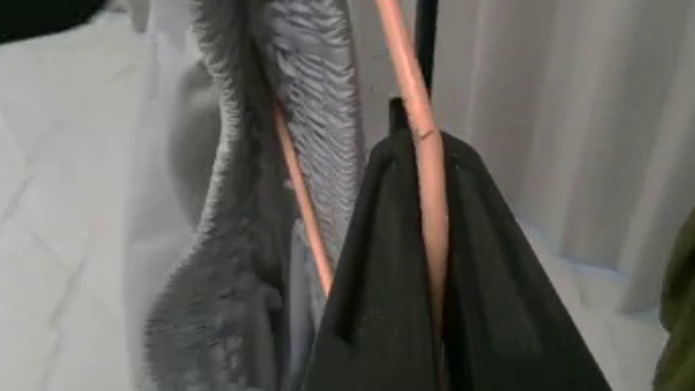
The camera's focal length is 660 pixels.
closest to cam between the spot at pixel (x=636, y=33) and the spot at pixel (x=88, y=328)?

The nearer one is the spot at pixel (x=636, y=33).

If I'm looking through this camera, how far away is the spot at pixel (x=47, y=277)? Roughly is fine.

The camera is 5 ft from the spot at pixel (x=47, y=277).

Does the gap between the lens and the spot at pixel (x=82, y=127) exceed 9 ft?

no

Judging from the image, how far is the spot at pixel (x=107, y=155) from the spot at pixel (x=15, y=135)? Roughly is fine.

Around 1 ft.

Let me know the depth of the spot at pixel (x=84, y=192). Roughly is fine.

About 5 ft from the camera.

